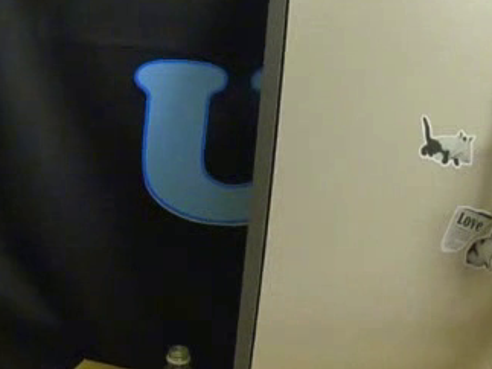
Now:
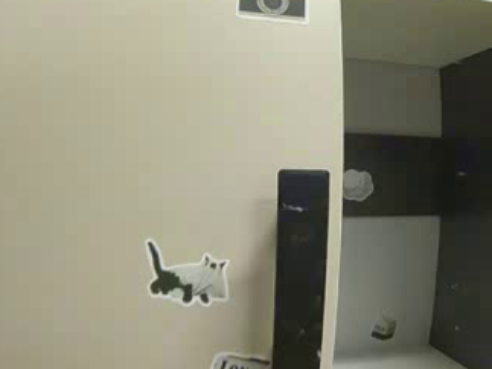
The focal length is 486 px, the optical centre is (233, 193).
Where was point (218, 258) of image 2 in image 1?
[468, 134]
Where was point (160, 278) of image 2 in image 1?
[429, 144]
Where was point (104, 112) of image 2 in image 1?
[398, 28]
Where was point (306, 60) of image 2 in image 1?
out of view
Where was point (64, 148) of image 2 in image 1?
[369, 49]
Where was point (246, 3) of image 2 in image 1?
out of view
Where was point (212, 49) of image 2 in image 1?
out of view
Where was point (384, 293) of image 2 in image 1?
out of view
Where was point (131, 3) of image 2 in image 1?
out of view
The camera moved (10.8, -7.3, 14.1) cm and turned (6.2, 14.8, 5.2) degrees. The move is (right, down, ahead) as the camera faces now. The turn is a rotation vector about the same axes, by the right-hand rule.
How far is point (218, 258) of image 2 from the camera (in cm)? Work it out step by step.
Match in image 1: (468, 134)
Lens distortion: too large to triangulate
Depth ~ 30.9 cm
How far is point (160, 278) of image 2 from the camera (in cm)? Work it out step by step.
Match in image 1: (429, 144)
Lens distortion: too large to triangulate
Depth ~ 30.5 cm
